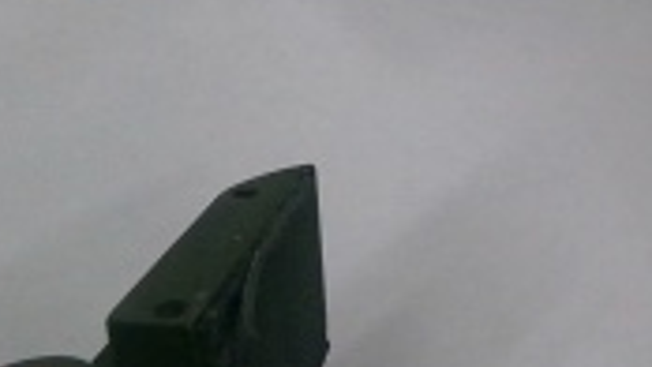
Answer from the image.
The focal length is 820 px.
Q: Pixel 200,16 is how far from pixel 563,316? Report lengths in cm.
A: Approximately 9.4cm.
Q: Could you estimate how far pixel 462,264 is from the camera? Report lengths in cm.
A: Approximately 15.2cm.
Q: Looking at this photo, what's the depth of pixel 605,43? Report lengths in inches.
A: Approximately 7.4in.
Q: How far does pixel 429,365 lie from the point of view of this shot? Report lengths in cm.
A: Approximately 14.2cm.
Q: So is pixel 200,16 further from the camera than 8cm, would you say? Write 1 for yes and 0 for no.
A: 1
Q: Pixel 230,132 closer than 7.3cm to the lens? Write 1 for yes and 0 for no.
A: 0
